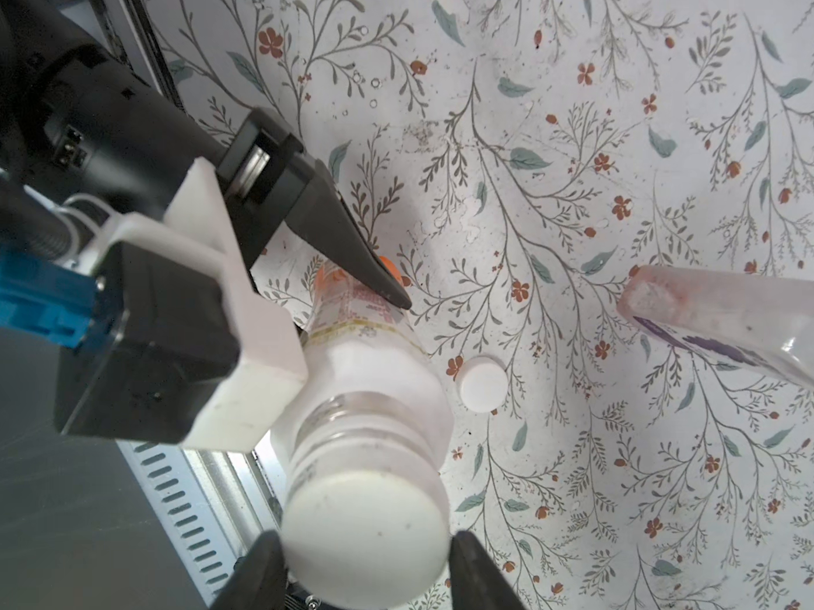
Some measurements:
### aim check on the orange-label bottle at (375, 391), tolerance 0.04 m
Yes

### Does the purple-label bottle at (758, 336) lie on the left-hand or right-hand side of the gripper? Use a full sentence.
Horizontally, the purple-label bottle at (758, 336) is offset from the gripper to the right.

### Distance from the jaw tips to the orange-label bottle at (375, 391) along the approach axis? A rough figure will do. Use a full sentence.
Only counting the approach direction, the orange-label bottle at (375, 391) is forward of the fingertip plane by 3 cm.

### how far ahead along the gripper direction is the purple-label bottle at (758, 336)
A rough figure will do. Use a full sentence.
Along the gripper's pointing direction, the purple-label bottle at (758, 336) lies ahead of the fingertips by 13 cm.

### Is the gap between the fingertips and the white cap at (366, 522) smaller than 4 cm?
Yes

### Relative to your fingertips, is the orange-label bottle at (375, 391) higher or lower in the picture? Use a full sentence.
In the picture, the orange-label bottle at (375, 391) appears higher than the fingertips.

